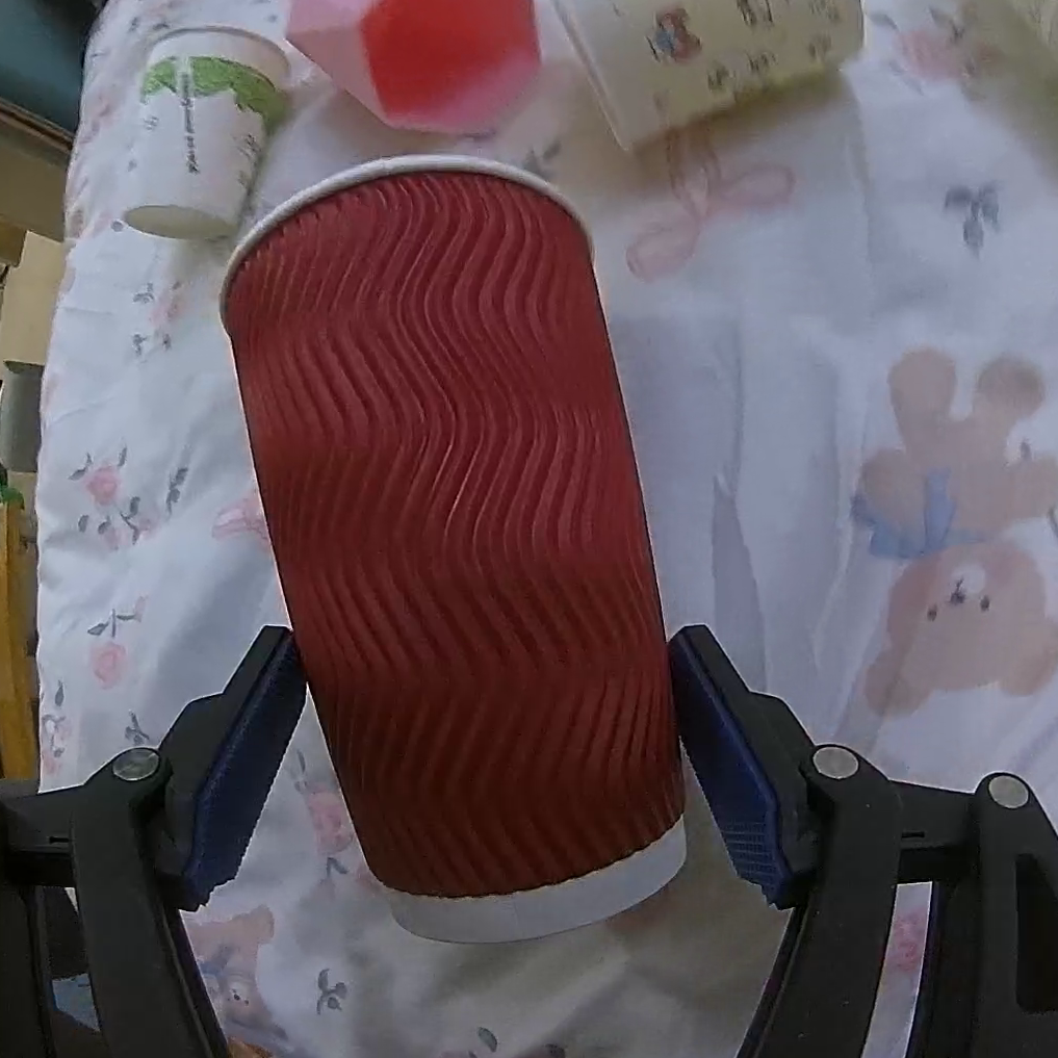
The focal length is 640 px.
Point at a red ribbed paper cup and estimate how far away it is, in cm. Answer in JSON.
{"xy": [448, 527], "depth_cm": 9.2}
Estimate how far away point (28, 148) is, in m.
0.415
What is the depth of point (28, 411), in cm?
124.3
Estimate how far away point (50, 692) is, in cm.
23.6
